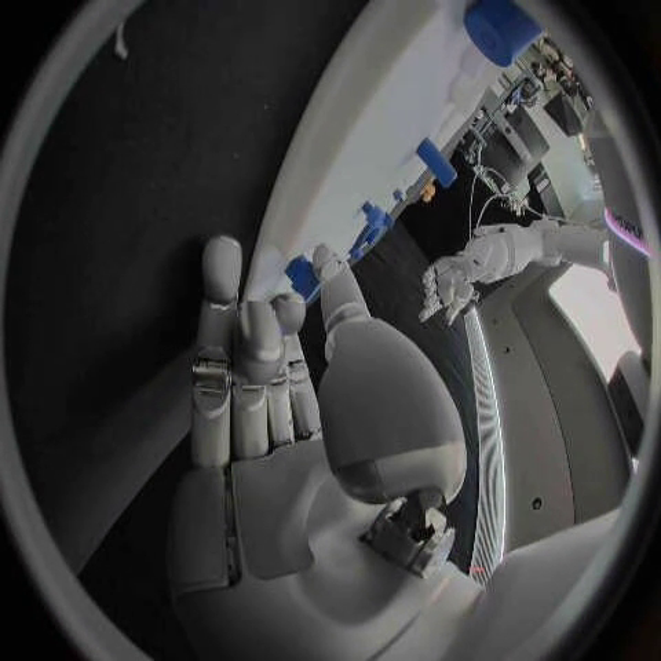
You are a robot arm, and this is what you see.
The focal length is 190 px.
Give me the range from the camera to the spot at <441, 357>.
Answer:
~144.0 cm
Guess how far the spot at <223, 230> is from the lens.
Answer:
~6.0 cm
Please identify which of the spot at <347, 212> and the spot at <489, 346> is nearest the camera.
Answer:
the spot at <347, 212>
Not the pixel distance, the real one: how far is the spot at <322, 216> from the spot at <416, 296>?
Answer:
~174.1 cm
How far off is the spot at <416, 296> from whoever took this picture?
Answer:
~159.0 cm
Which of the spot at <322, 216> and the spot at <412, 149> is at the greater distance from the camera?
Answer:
the spot at <412, 149>
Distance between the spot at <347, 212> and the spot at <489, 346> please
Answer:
~284.9 cm
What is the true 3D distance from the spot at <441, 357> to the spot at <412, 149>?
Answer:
~166.5 cm
